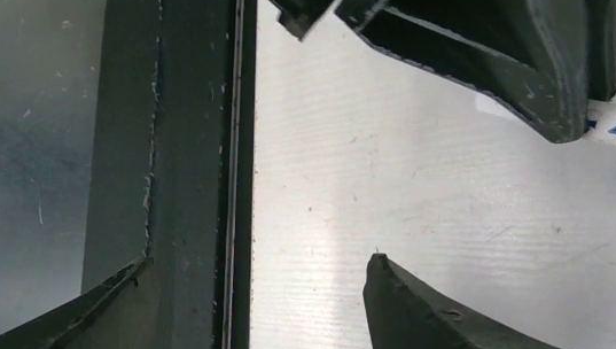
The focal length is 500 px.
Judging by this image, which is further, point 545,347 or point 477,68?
point 477,68

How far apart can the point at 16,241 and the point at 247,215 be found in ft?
0.81

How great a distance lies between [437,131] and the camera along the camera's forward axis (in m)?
0.28

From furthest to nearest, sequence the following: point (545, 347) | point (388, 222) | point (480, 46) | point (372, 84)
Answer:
point (372, 84), point (388, 222), point (480, 46), point (545, 347)

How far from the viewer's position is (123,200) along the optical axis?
1.228ft

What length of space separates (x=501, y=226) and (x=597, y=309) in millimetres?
56

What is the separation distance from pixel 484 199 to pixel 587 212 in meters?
0.05

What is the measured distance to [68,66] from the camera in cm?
43.4

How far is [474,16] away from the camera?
0.460ft

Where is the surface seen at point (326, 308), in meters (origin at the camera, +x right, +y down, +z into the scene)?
(0.010, 0.079, 0.290)

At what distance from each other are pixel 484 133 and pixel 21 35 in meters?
0.44

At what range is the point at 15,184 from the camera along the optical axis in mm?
438

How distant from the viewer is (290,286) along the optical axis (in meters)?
0.30

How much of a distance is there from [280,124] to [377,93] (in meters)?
0.07

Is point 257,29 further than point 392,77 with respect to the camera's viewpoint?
Yes

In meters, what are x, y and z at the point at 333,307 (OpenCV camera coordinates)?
(0.014, 0.078, 0.288)

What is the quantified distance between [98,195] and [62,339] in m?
0.33

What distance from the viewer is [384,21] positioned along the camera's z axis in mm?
159

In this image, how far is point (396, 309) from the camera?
0.373ft

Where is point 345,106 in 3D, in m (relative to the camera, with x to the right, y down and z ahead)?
(0.022, -0.041, 0.311)

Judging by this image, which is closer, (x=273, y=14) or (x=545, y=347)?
(x=545, y=347)

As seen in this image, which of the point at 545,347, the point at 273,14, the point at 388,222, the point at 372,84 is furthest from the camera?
the point at 273,14

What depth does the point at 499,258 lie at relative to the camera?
0.847 feet
